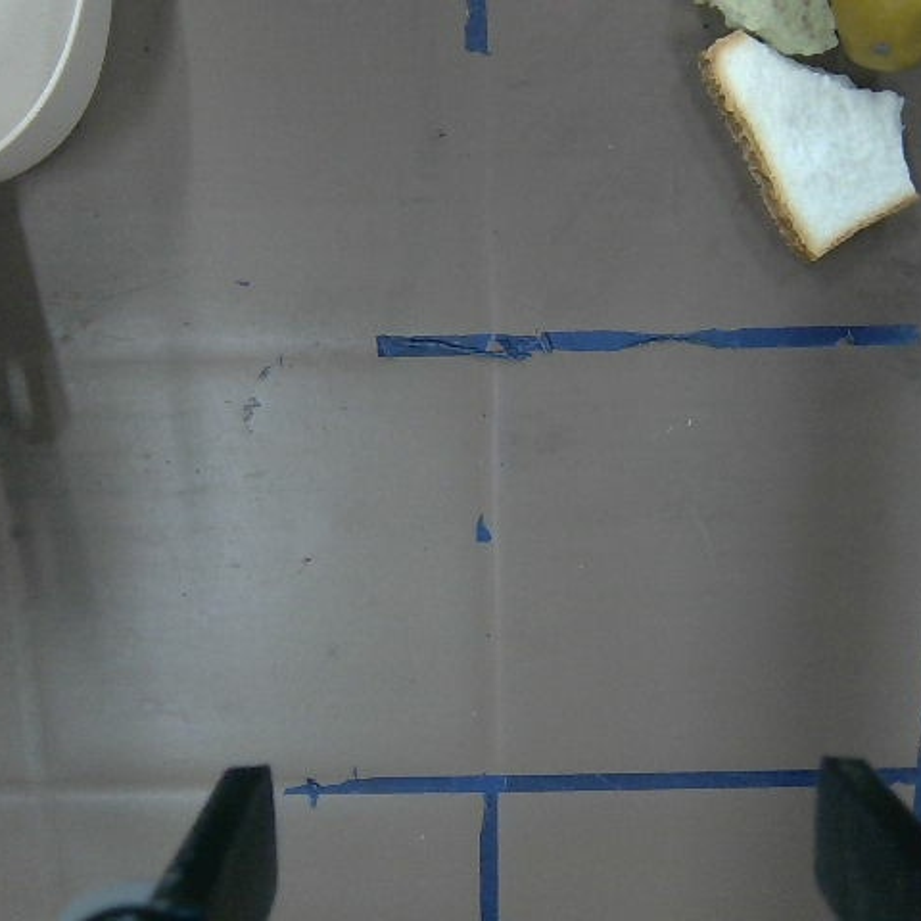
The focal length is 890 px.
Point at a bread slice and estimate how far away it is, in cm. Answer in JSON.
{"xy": [818, 135], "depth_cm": 40.6}
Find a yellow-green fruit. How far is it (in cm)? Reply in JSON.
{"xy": [885, 33], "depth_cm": 36.9}
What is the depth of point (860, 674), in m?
0.476
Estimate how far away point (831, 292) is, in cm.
43.6
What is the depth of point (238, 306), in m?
0.439
